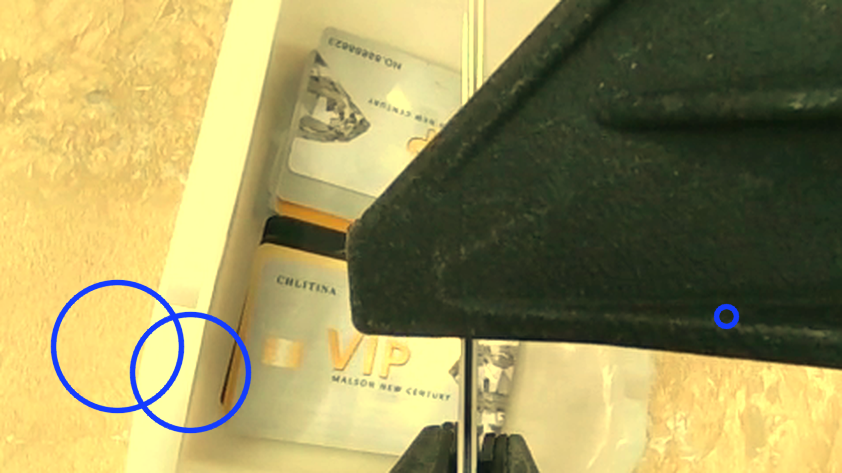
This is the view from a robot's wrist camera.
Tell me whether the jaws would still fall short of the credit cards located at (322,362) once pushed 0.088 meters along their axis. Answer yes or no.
no

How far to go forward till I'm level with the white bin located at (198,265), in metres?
0.036

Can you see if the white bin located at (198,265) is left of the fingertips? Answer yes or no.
yes

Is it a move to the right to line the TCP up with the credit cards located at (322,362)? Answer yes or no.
no

